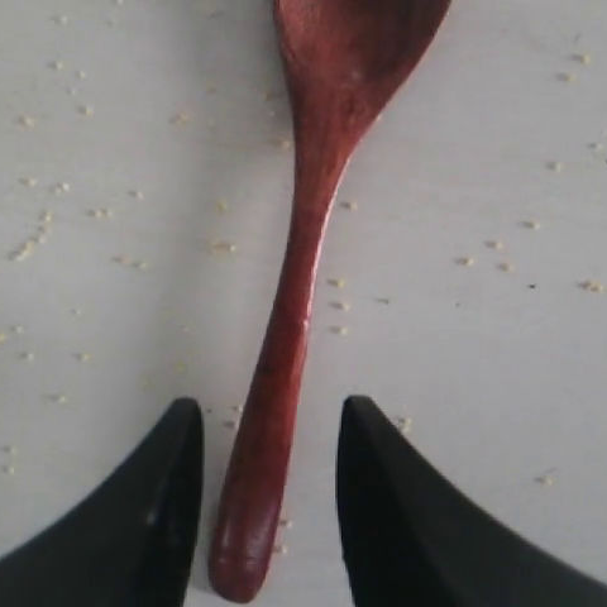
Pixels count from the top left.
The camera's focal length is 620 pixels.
**Question:** Compute the displacement from the fingertips to the wooden spoon located at (348, 51) in the end-effector frame.
**Answer:** right: 0.7 inches; up: 2.8 inches; forward: 2.0 inches

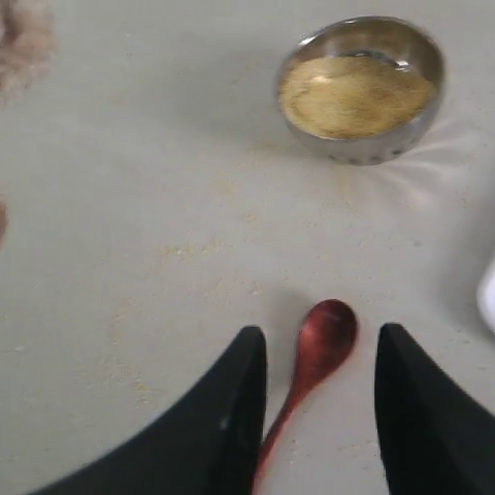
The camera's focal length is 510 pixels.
**Question:** Compute the displacement from the fingertips to the bowl located at (390, 40) in the end-effector frame.
**Answer:** right: 2.5 inches; up: 2.7 inches; forward: 14.3 inches

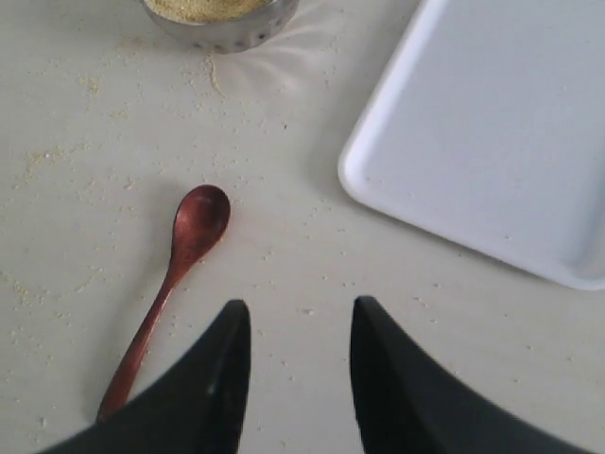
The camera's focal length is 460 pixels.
**Question:** Compute the displacement from the fingertips to the bowl located at (247, 32) in the end-effector frame.
**Answer:** left: 1.4 inches; up: 2.8 inches; forward: 10.8 inches

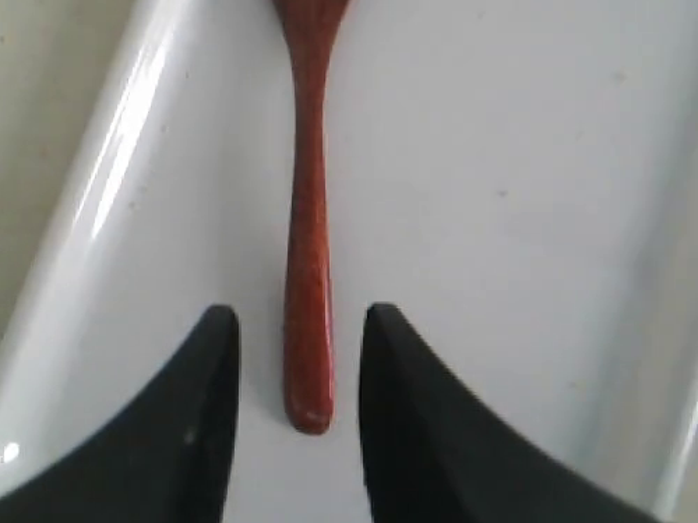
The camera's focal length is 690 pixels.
**Question:** Compute the displacement from the fingertips to the white tray located at (540, 106) in the end-effector frame.
**Answer:** right: 3.0 inches; up: 0.6 inches; forward: 4.3 inches

